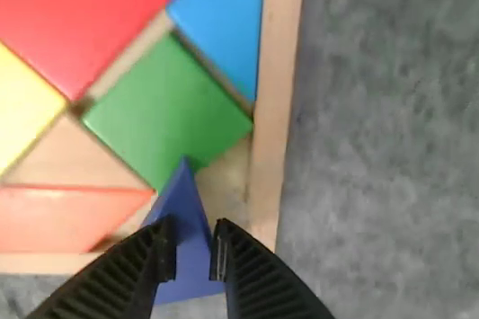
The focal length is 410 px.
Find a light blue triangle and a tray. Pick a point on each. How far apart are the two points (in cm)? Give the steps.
Light blue triangle: at (226, 23), depth ≈ 11.1 cm
Tray: at (277, 87), depth ≈ 11.7 cm
Gap across the image ≈ 2.2 cm
Depth gap = 11.7 − 11.1 = 0.6 cm
Straight-line distance = √(gap across the image² + depth gap²) = √(2.2² + 0.6²) = 2.3 cm
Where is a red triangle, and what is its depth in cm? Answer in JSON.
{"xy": [59, 4], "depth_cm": 10.9}
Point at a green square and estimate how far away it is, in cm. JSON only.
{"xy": [167, 118], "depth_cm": 12.2}
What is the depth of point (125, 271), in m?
0.103
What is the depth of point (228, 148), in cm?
12.6
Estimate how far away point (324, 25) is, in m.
0.110
